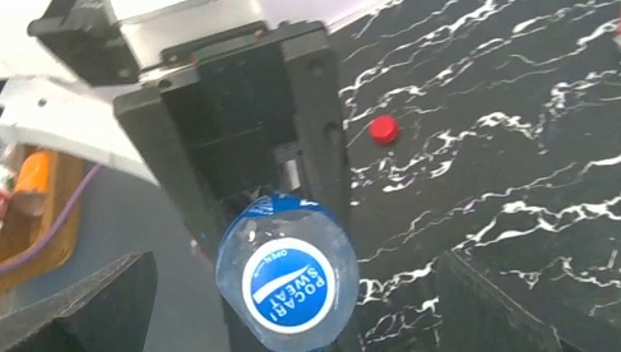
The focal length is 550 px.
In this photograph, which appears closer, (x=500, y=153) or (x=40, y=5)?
(x=40, y=5)

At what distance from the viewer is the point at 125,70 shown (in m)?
0.350

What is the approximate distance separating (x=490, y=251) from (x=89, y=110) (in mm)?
403

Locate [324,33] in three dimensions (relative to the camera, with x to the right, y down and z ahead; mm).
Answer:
(6, -61, 238)

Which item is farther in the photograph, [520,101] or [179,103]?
[520,101]

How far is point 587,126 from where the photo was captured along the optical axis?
1.765ft

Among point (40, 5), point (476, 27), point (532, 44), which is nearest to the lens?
point (40, 5)

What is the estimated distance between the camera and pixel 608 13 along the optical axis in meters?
0.587

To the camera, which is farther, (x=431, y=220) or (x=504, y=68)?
(x=504, y=68)

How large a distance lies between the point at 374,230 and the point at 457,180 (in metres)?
0.101

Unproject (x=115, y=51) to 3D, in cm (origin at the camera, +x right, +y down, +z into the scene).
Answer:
(-12.0, -7.6, 33.9)

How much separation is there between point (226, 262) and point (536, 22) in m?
0.540

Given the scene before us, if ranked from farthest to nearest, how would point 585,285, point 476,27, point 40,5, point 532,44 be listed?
point 476,27, point 532,44, point 585,285, point 40,5

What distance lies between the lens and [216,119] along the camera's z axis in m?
0.266

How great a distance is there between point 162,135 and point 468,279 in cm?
16.3

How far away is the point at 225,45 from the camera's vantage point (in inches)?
9.57

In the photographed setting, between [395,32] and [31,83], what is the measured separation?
436mm

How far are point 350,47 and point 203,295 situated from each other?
37.4 cm

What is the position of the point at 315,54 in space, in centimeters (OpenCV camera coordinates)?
(0.2, -5.2, 23.6)

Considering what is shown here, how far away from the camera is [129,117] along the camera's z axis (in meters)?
0.232

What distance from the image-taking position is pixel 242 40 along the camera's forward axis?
0.800 ft

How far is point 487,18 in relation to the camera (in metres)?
0.660

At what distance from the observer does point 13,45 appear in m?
0.384
